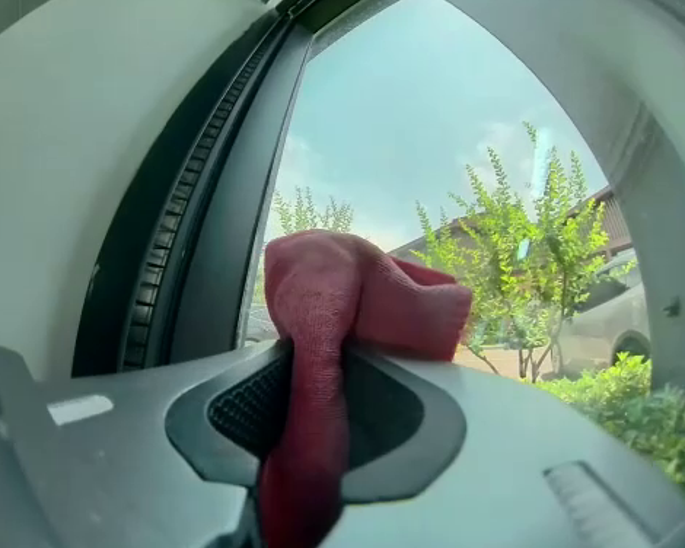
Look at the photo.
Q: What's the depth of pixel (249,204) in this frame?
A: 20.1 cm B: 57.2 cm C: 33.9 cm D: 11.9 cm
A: A
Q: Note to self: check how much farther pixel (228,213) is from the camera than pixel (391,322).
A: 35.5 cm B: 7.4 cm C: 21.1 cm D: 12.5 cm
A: B
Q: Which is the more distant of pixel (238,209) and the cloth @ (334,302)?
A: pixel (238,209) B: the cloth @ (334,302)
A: A
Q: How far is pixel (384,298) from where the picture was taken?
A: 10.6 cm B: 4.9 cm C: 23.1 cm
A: A
